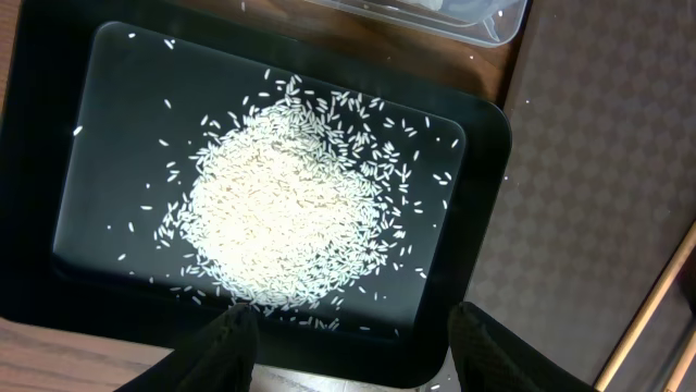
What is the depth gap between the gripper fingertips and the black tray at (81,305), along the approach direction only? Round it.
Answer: Around 9 centimetres forward.
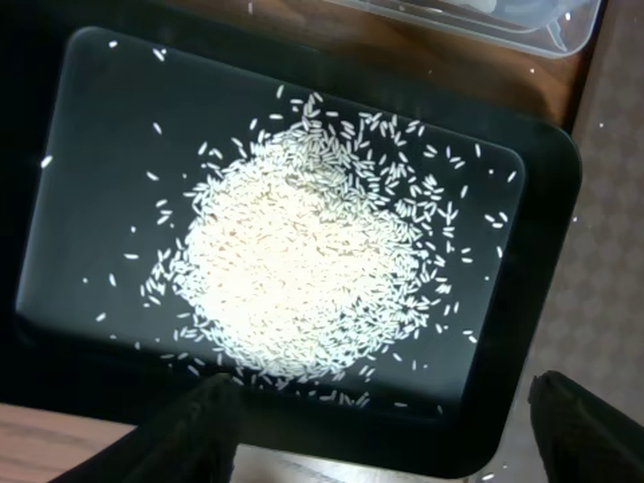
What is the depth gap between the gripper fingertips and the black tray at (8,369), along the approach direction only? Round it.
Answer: Around 9 centimetres forward.
